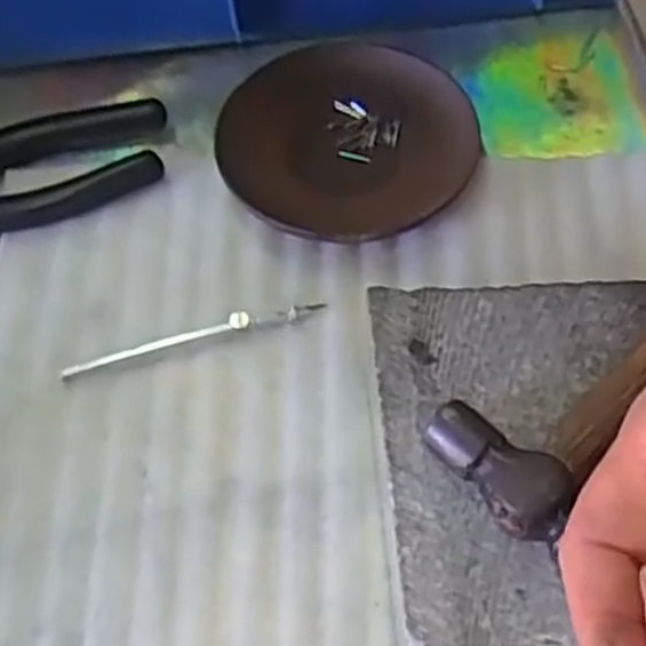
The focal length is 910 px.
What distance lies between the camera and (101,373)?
373mm

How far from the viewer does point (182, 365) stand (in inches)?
14.67

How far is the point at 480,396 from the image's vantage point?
0.30 meters

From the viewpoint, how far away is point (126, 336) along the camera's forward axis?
0.38m

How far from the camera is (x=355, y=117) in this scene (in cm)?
43.6

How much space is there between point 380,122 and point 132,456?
0.644 feet

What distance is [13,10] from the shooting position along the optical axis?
16.99 inches

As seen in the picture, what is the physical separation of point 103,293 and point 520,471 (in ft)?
0.68

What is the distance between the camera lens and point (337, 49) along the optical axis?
0.44m

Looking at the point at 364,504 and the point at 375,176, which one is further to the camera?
the point at 375,176

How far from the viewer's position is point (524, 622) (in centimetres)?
25.7

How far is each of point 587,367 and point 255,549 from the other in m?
0.14

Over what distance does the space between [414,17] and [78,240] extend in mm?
199

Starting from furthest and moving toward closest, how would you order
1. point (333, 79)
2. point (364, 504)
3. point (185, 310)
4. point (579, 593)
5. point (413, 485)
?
point (333, 79) → point (185, 310) → point (364, 504) → point (413, 485) → point (579, 593)

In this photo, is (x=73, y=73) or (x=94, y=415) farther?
(x=73, y=73)

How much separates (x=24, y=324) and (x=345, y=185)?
0.15 m

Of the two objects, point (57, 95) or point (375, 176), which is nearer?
point (375, 176)

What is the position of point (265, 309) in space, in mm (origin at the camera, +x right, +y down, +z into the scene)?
(-24, -5, 390)

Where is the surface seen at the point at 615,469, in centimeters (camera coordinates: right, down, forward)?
(6.9, 3.5, 20.9)

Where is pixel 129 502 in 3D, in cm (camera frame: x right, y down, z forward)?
(-7.3, 6.9, 34.5)

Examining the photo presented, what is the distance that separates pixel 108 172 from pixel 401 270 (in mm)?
138

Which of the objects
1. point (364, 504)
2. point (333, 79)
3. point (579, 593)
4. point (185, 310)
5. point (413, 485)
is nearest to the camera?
point (579, 593)

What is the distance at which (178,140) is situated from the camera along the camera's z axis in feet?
1.43
